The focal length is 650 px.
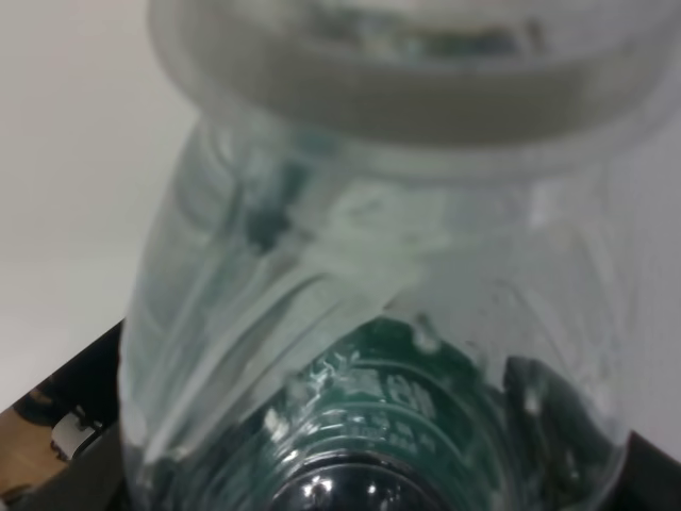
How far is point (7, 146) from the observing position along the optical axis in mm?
232

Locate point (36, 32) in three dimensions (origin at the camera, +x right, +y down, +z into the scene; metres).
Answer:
(-0.097, -0.071, 0.208)

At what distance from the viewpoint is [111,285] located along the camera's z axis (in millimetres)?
354

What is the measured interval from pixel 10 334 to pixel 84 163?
0.348 feet

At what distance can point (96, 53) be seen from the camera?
0.763ft

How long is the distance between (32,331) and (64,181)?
102 millimetres

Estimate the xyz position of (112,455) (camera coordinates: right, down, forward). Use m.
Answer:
(-0.035, 0.030, 0.100)

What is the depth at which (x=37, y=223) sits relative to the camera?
0.274 m

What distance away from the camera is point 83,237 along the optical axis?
30.5 cm

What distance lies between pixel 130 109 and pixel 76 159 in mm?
30

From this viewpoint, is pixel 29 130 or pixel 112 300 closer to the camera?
pixel 29 130

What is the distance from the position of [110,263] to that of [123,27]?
0.461 ft

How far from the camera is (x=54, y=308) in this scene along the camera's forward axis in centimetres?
33.0

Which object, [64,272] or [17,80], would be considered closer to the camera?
[17,80]

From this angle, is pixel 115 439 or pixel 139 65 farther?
pixel 139 65

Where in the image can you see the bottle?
(371, 319)

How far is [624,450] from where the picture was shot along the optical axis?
102 millimetres

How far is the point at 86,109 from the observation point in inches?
9.77
